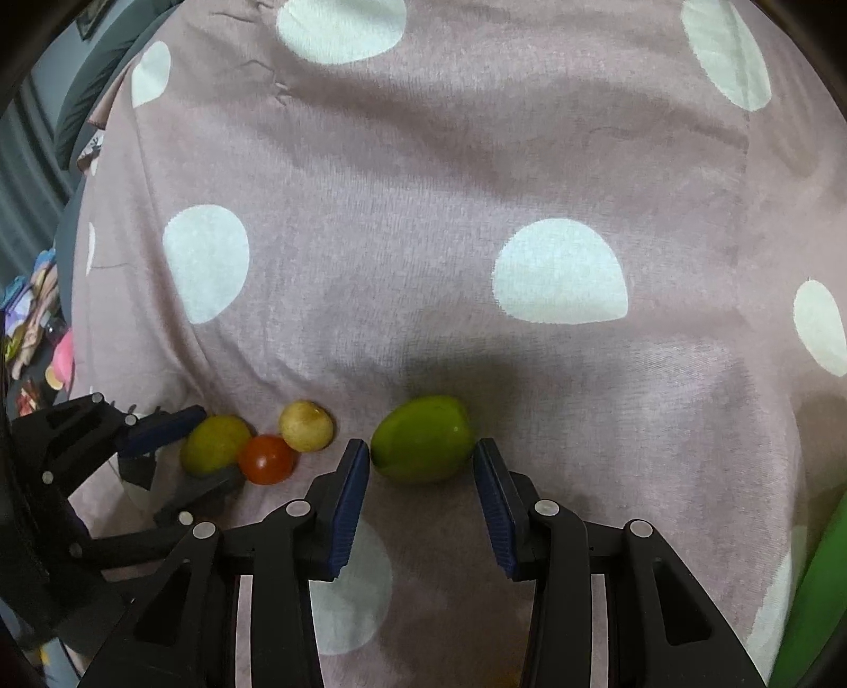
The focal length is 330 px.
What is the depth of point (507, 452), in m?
0.12
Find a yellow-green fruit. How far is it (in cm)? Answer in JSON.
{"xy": [307, 428], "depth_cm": 14.5}
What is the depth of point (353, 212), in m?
0.16
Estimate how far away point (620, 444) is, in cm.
9.8
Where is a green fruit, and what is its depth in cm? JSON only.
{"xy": [424, 440], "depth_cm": 11.1}
